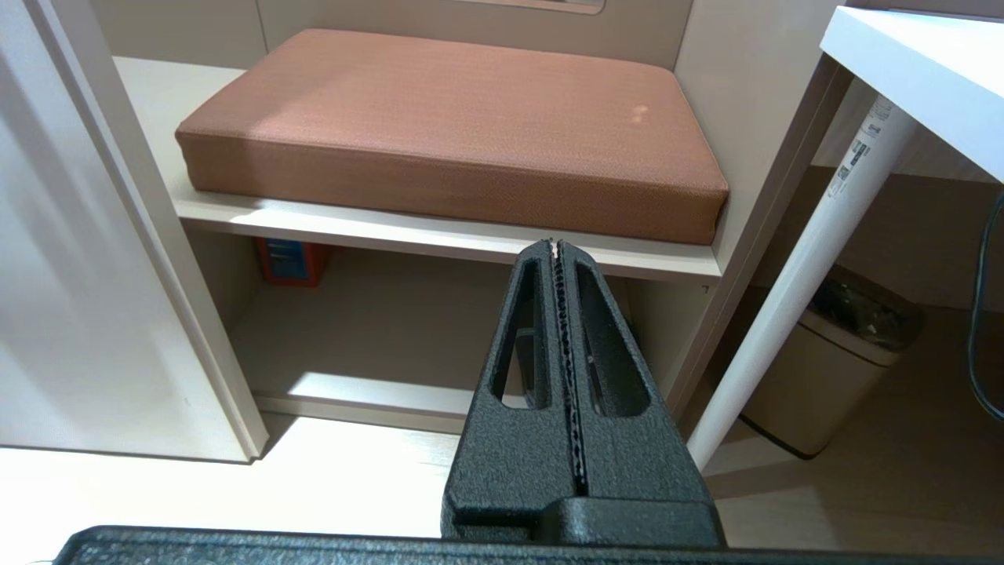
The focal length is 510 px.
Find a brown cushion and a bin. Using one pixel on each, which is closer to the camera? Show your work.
Brown cushion: pixel (455, 126), depth ≈ 65.5 cm
Bin: pixel (832, 362), depth ≈ 78.6 cm
Depths: 65.5 < 78.6
Answer: brown cushion
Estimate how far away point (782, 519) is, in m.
0.846
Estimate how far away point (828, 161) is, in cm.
51.4
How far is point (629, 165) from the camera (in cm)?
61.6
